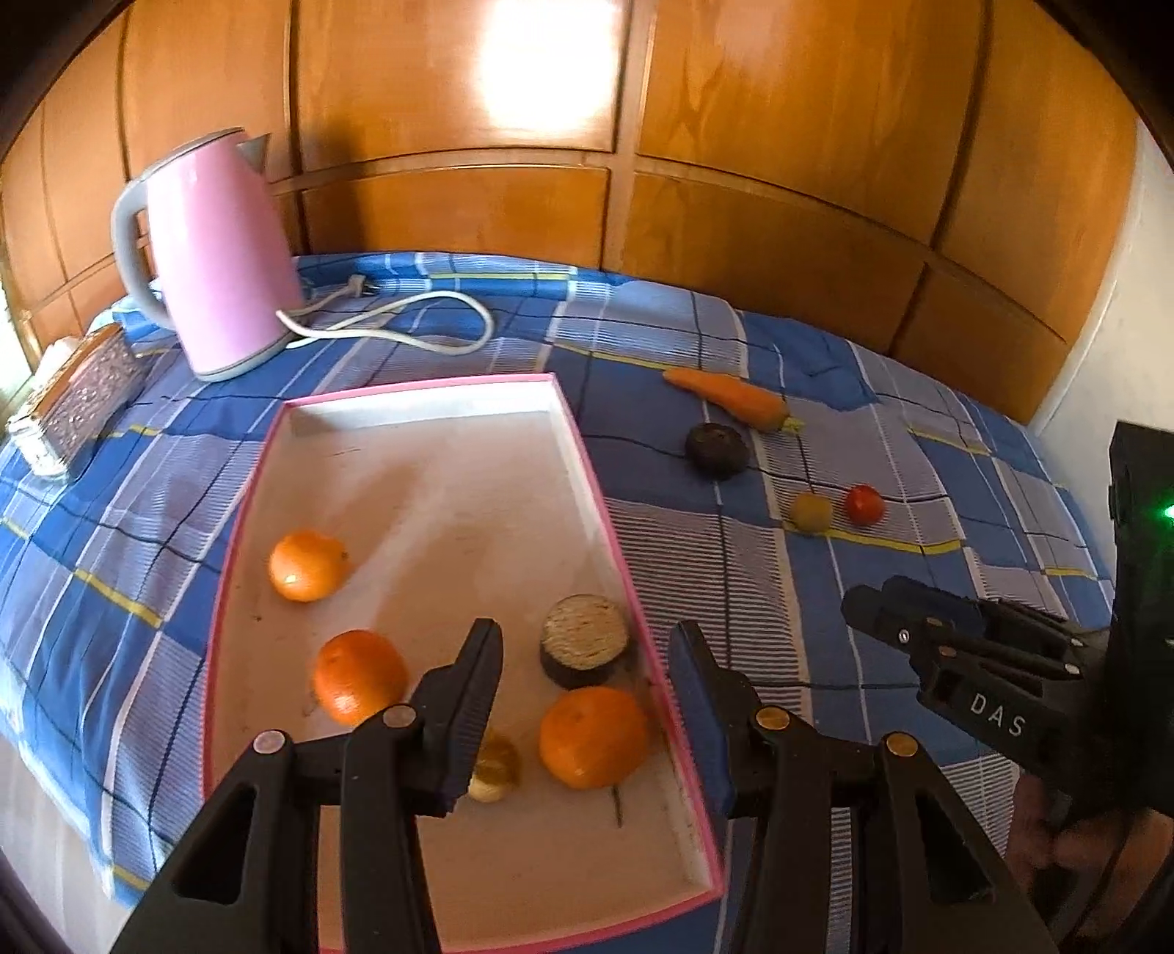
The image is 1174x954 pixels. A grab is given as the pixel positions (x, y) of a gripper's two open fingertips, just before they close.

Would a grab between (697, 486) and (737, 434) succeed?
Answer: Yes

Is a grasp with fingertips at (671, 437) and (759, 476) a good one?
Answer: Yes

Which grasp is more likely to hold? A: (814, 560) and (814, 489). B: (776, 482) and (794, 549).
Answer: A

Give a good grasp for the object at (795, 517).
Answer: [[793, 485], [821, 556]]

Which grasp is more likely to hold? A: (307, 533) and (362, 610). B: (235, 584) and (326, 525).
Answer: A

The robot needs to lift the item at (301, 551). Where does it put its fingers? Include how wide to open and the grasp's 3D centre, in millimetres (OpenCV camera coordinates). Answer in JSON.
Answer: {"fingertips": [[269, 613], [365, 546]], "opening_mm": 62, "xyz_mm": [-130, 33, 190]}

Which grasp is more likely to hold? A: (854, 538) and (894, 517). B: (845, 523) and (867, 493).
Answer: B

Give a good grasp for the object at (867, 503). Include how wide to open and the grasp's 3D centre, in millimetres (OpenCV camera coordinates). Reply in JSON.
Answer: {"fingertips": [[824, 502], [895, 522]], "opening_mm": 66, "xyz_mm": [194, 1, 271]}

